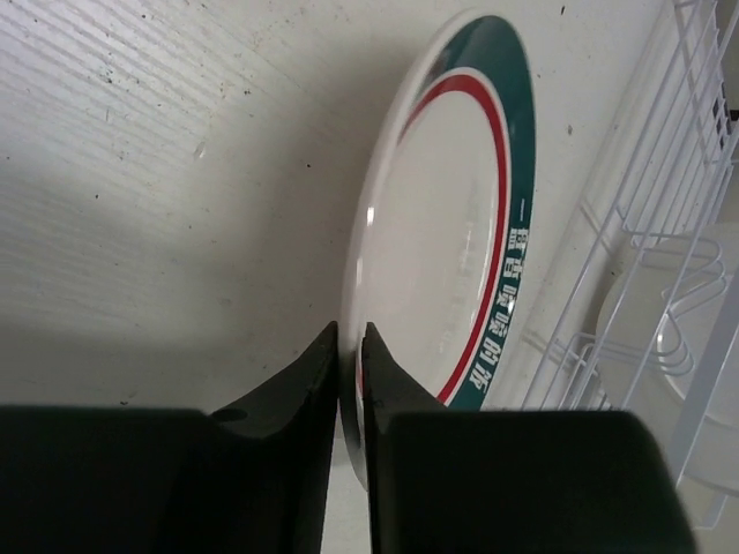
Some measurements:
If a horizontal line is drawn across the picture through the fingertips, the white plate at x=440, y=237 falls above it.
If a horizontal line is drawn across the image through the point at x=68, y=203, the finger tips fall below it.
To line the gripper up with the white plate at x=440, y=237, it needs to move 1.6 inches right.
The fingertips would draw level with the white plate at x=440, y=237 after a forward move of 3.2 inches.
